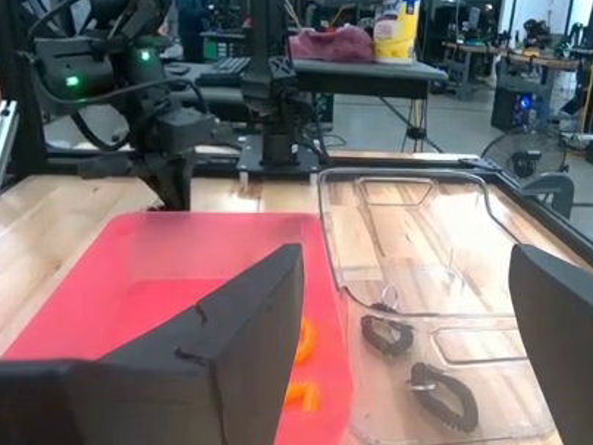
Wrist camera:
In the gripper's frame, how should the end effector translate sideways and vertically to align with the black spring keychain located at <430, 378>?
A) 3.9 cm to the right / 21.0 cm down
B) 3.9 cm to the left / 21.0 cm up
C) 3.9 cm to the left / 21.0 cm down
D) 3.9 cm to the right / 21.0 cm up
A) 3.9 cm to the right / 21.0 cm down
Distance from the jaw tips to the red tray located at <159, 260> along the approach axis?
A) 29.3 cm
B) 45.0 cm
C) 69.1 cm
A) 29.3 cm
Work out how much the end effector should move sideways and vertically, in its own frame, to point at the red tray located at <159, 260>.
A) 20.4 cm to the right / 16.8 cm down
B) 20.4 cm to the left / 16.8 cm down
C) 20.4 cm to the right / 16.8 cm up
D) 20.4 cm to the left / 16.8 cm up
B) 20.4 cm to the left / 16.8 cm down
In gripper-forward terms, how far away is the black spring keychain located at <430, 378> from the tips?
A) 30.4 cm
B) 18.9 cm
B) 18.9 cm
